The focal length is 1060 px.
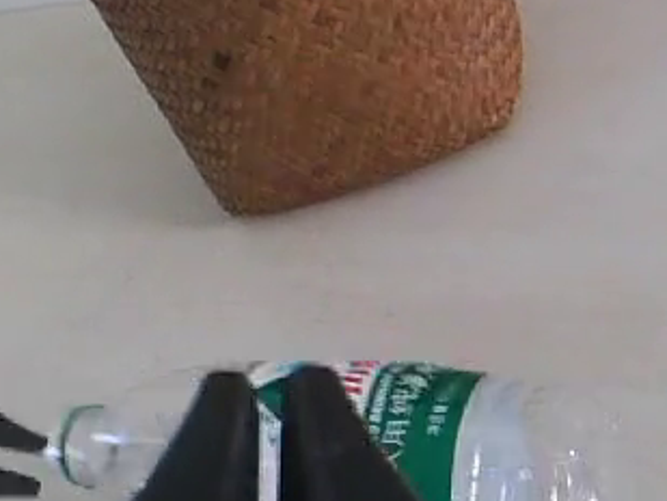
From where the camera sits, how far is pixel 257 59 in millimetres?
470

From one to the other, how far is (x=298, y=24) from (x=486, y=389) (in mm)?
173

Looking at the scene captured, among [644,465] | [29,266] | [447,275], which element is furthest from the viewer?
[29,266]

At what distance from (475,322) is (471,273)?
0.106 feet

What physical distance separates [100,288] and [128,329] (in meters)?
0.048

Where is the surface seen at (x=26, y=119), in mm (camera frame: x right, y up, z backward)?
(-238, 101, -810)

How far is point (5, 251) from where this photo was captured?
67.5 cm

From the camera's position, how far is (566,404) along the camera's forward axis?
16.97 inches

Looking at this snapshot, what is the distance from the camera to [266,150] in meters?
0.513

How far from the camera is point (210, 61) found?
0.473 meters

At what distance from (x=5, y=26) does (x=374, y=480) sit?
960 mm

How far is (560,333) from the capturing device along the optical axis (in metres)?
0.459

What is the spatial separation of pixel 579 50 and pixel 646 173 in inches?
4.76

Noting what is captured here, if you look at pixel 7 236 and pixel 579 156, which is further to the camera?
pixel 7 236

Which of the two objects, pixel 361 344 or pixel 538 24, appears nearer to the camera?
pixel 361 344

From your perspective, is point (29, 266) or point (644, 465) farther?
point (29, 266)

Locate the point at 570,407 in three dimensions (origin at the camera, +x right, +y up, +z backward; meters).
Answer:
(0.092, -0.061, -0.429)

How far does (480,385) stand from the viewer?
1.359 feet

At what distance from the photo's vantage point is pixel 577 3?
25.25 inches

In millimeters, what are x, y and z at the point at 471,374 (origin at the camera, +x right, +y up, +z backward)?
(53, -48, -422)

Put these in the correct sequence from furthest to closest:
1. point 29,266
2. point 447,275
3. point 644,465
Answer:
point 29,266, point 447,275, point 644,465

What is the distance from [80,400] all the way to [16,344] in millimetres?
80

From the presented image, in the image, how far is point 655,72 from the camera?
1.849 feet
